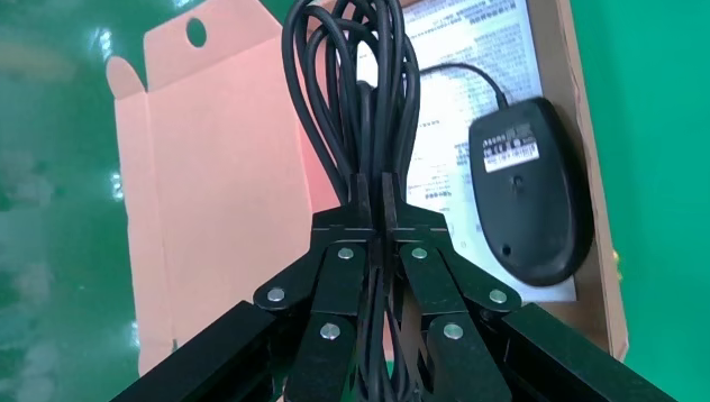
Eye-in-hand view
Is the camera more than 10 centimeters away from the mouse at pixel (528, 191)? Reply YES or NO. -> YES.
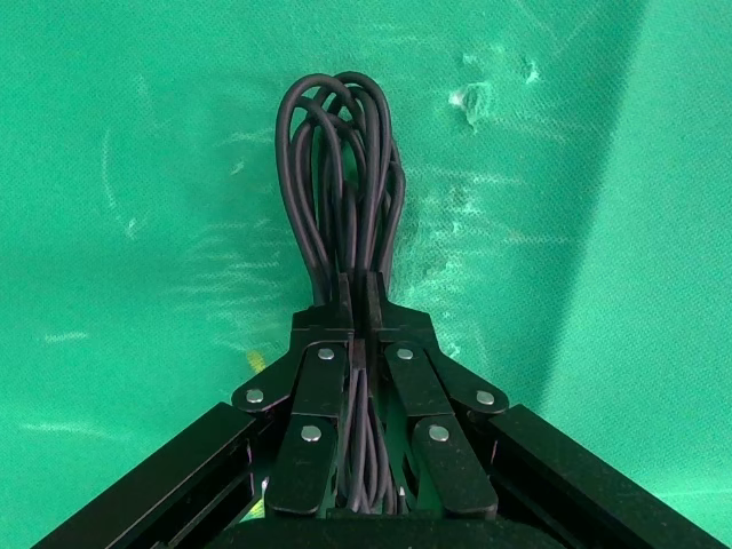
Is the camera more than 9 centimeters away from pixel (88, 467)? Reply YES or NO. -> YES.
